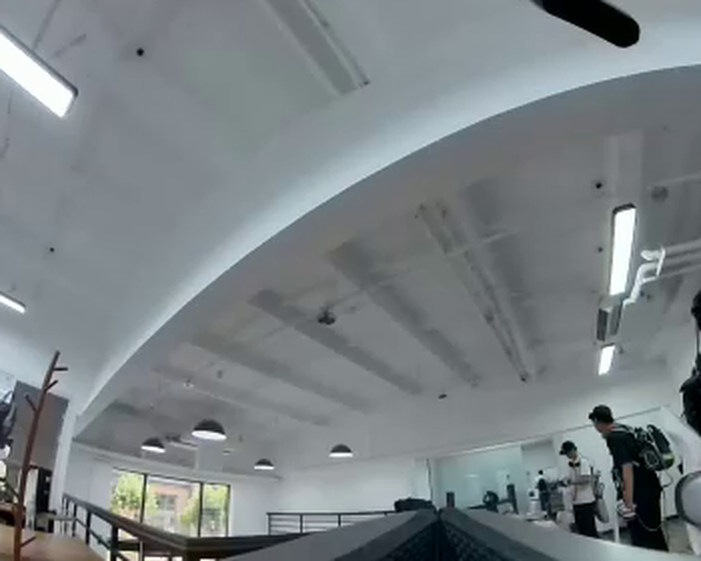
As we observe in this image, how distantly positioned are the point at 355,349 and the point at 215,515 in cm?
560.8

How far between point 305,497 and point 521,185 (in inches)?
291.34

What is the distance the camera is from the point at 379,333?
4612 mm

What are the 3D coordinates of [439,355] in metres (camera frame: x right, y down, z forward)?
(1.425, 1.195, 4.672)

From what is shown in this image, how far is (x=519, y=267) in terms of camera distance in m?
3.076

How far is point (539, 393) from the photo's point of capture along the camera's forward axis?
15.754 feet

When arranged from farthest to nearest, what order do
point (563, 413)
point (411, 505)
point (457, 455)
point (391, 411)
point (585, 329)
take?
point (391, 411), point (457, 455), point (563, 413), point (585, 329), point (411, 505)

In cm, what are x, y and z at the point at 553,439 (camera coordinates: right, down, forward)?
(364.1, 280.1, 412.5)

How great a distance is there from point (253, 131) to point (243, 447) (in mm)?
7180

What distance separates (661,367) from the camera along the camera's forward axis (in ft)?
12.093

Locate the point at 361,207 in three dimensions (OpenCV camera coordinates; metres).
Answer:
(0.037, -0.282, 1.214)

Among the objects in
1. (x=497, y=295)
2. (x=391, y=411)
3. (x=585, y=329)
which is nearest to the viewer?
(x=497, y=295)

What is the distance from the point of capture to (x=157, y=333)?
1990mm

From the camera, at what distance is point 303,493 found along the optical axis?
20.111ft

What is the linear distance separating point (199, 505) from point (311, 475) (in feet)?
9.236

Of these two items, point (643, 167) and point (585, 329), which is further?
point (585, 329)

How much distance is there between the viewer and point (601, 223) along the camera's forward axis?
95.36 inches

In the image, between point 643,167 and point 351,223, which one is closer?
point 351,223

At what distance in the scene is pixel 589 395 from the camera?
422.3cm

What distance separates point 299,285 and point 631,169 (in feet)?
12.270

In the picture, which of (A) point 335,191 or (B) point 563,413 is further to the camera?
(B) point 563,413

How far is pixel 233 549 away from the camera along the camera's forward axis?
2.823 feet

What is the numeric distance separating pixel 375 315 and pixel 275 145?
2.520 m
